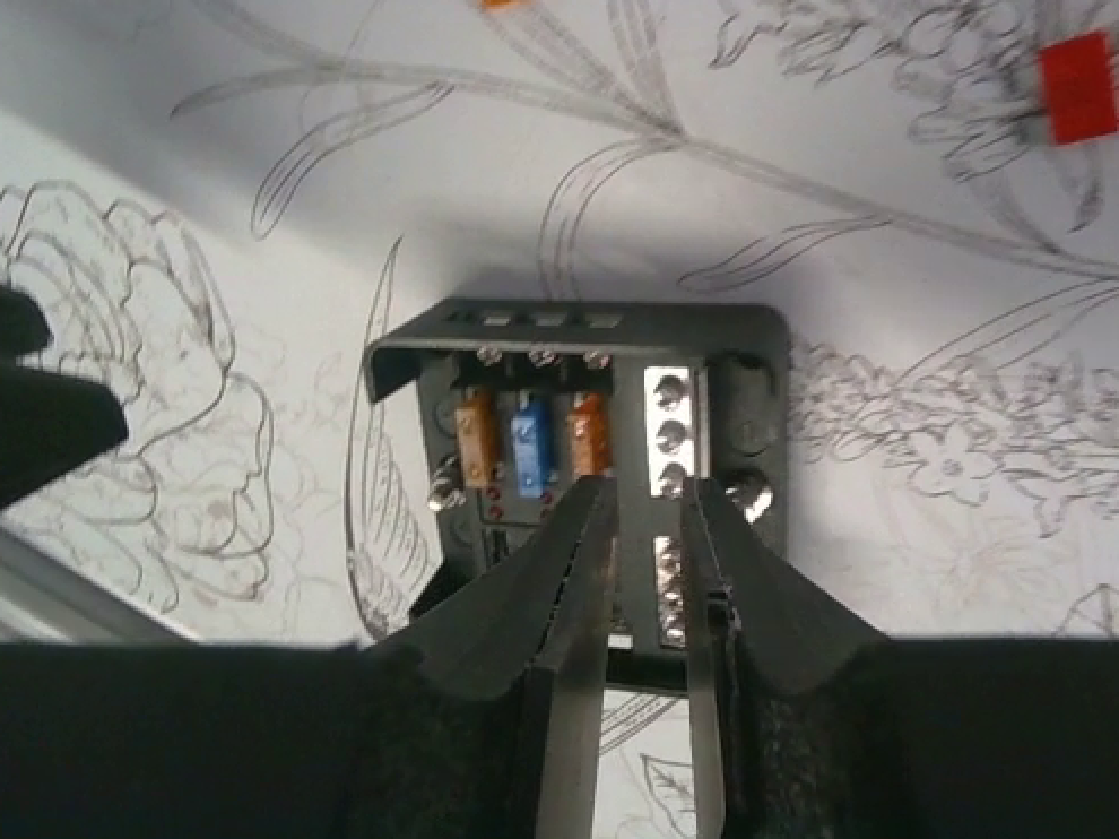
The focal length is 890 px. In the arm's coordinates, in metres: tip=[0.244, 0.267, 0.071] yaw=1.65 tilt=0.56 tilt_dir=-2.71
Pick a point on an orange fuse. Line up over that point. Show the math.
Orange fuse: pixel (475, 412)
Going straight down, the gripper lands at: (672, 415)
Error right in the picture ~ -0.043 m
Error up in the picture ~ -0.003 m
Picture right, in the arm's axes = (cos(yaw), sin(yaw)) = (cos(1.65), sin(1.65)) = (-0.079, 0.997)
Picture up, in the arm's axes = (-sin(yaw), cos(yaw)) = (-0.997, -0.079)
Move = error right * picture right + error up * picture up = -0.043 * (-0.079, 0.997) + (-0.003) * (-0.997, -0.079) = (0.006, -0.043) m
New position = tip + move = (0.244, 0.267) + (0.006, -0.043) = (0.250, 0.224) m
Distance to move = sqrt(0.006**2 + (-0.043)**2) = 0.043 m
Already lined up (within 0.02 m)? 0.043 >= 0.02, so no
